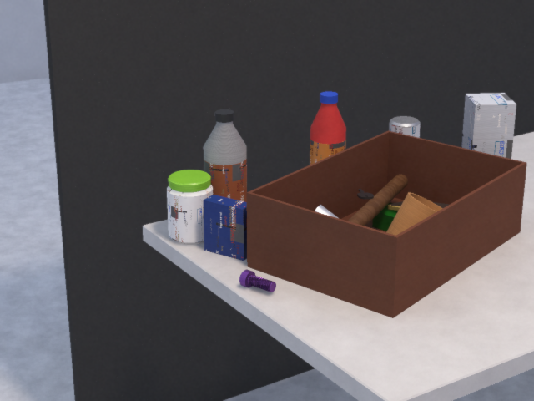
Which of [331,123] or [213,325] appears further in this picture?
[213,325]

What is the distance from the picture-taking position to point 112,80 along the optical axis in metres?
1.98

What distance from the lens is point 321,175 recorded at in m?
1.67

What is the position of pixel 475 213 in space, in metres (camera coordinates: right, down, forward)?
(0.309, 0.019, 1.555)

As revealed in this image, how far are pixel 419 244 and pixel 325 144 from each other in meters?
0.37

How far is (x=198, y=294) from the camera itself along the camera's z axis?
225.0 centimetres

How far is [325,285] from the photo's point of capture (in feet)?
4.89

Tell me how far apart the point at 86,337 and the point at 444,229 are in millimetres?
918

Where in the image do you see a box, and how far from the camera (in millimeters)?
[225, 226], 1598 millimeters

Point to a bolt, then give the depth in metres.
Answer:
(256, 281), 1.500 metres

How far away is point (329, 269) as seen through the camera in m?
1.48

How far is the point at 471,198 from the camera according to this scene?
1534 millimetres

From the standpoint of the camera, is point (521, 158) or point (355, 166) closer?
point (355, 166)

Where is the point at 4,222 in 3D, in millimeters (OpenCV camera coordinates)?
(-838, 71, 3349)

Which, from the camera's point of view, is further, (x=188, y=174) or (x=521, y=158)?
(x=521, y=158)

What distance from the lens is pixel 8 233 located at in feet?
10.72

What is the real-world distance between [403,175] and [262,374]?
0.83m

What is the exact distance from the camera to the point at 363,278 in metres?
1.44

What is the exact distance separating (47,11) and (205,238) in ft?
1.80
